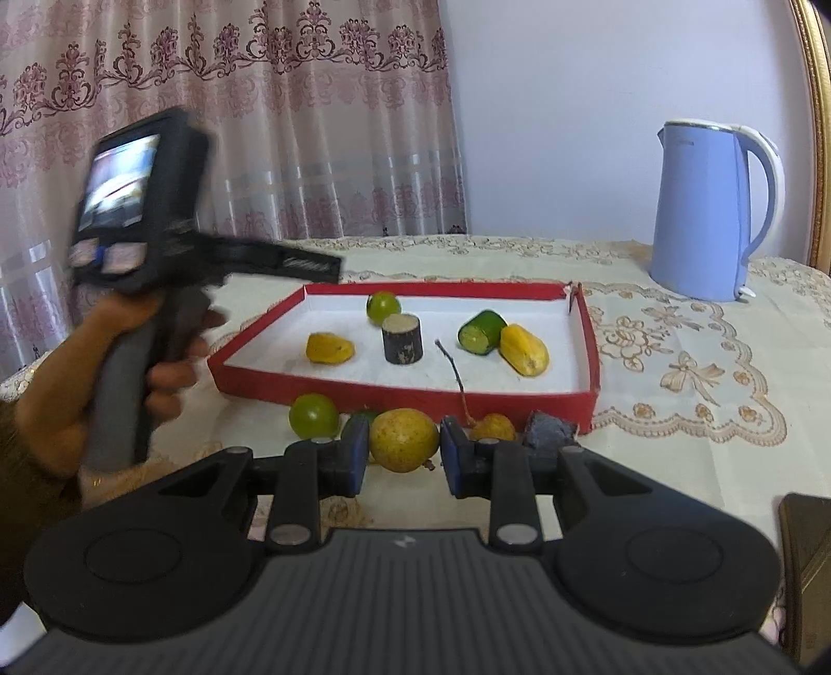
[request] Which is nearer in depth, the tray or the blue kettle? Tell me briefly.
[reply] Closer: the tray
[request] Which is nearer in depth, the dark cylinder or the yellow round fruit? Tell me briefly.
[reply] Closer: the yellow round fruit
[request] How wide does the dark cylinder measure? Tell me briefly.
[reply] Roughly 32 millimeters.
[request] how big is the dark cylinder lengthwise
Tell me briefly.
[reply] My estimate is 46 millimeters.
